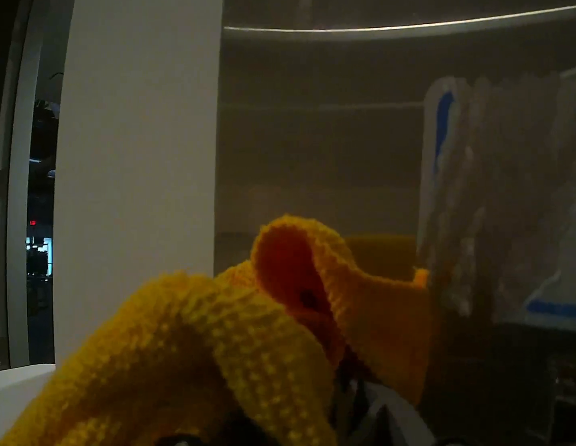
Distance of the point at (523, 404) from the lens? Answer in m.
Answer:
0.074 metres
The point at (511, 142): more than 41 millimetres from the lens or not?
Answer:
Yep
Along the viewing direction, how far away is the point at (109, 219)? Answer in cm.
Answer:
28.7 centimetres
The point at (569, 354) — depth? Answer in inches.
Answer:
2.7 inches
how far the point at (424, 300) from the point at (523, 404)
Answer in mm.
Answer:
32 millimetres
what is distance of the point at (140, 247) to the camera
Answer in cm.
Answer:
25.5 centimetres
